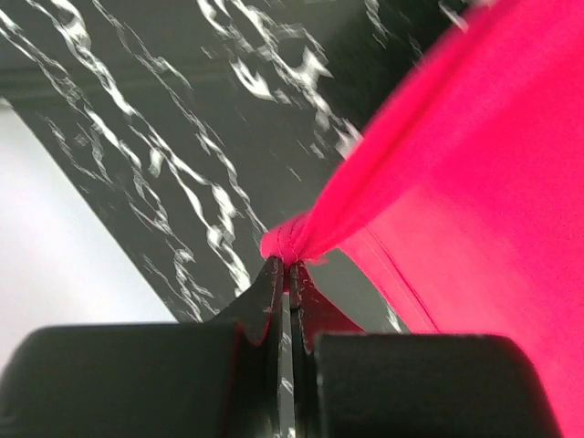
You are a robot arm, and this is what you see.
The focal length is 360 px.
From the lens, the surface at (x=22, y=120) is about 324 millimetres away.
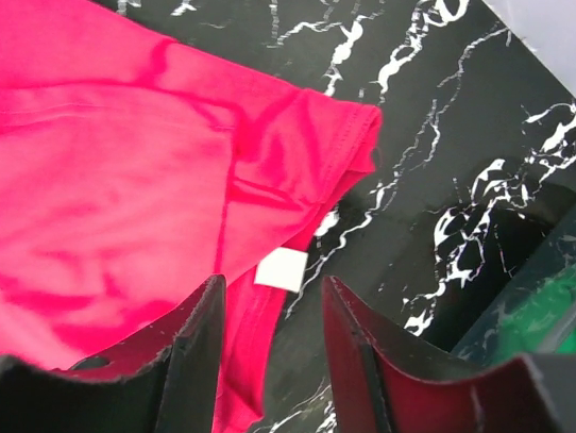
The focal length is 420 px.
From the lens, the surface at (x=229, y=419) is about 269 millimetres away.
